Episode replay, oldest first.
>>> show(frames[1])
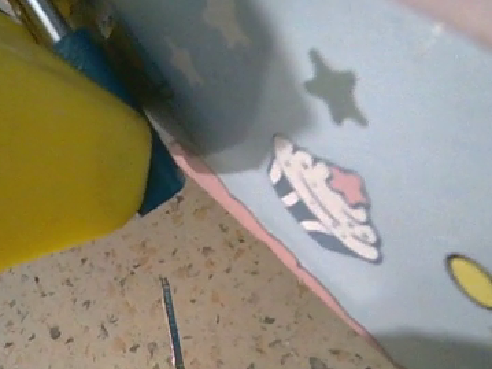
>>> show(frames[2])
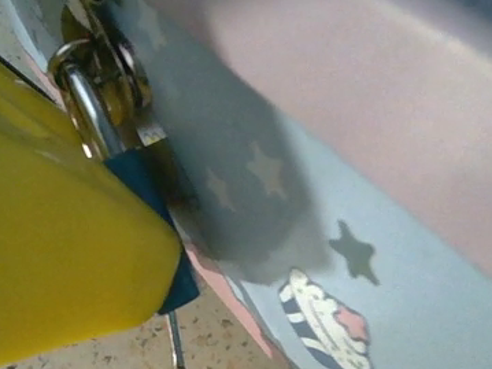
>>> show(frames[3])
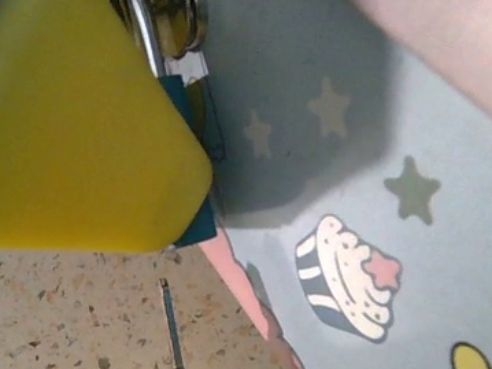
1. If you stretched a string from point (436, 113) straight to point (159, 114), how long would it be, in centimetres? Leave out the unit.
3.2
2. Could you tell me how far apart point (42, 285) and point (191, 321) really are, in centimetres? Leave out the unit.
4.9
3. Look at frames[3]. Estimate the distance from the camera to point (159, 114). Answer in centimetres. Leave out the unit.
6.7
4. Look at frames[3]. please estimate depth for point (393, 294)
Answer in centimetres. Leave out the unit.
6.4
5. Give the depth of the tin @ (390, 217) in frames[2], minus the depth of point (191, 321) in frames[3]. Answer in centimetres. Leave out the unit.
-10.0
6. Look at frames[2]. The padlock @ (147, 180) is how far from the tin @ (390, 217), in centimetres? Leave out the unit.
4.3
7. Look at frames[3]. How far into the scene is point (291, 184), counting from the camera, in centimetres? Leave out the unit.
7.4
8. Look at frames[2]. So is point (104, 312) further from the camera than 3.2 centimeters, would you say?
Yes
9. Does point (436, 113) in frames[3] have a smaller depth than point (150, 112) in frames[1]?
Yes
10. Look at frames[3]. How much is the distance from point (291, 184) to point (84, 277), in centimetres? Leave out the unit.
10.4
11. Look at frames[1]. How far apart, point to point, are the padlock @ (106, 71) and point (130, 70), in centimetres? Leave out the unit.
0.8
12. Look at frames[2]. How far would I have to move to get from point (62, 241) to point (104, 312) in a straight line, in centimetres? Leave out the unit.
1.4
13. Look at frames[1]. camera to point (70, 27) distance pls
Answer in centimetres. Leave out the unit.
7.7
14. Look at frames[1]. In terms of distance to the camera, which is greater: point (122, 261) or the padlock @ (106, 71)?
point (122, 261)
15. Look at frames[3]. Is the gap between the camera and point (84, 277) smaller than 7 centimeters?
No
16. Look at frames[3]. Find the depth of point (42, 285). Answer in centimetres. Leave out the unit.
15.7
